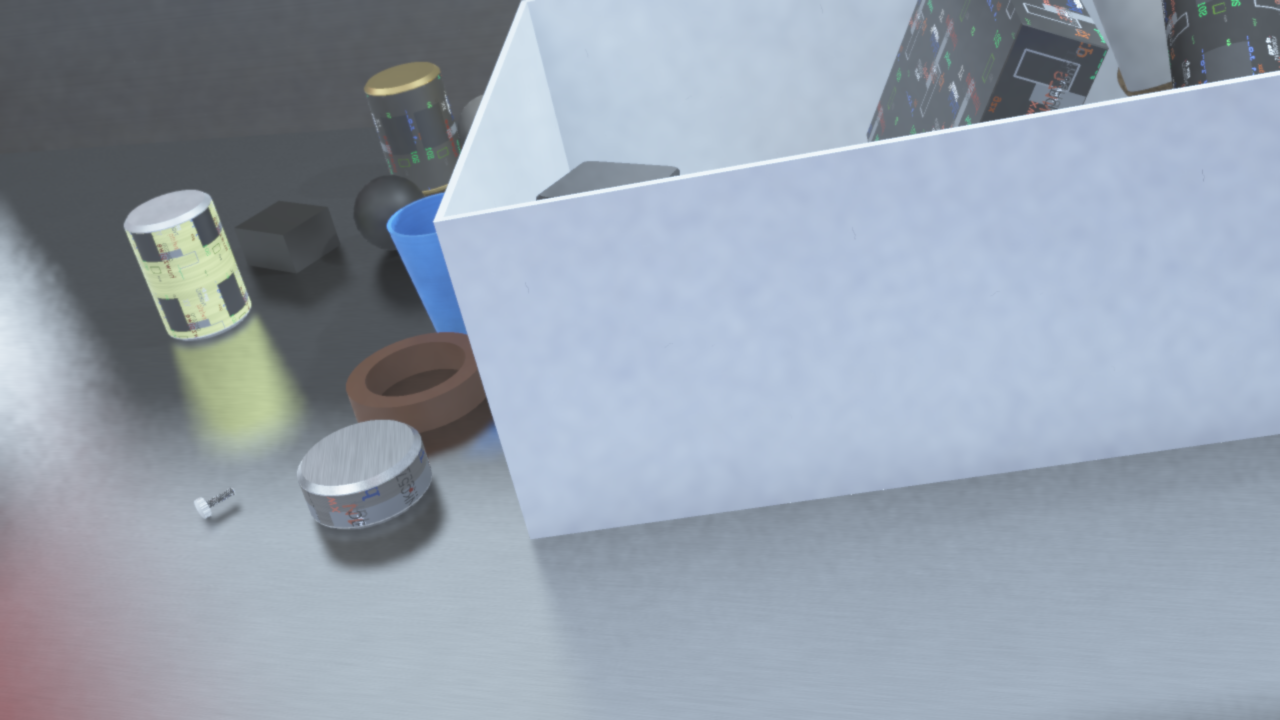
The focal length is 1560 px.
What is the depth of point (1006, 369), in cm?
88.8
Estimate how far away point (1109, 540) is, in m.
0.851
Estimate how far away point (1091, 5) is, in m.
1.179
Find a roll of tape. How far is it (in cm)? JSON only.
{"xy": [410, 363], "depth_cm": 118.4}
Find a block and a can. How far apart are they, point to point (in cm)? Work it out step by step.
Block: pixel (287, 236), depth ≈ 139.1 cm
Can: pixel (188, 265), depth ≈ 129.0 cm
Difference across the image ≈ 6.7 cm
Depth difference = 139.1 − 129.0 = 10.1 cm
Straight-line distance = √(difference across the image² + depth difference²) = √(6.7² + 10.1²) = 12.1 cm
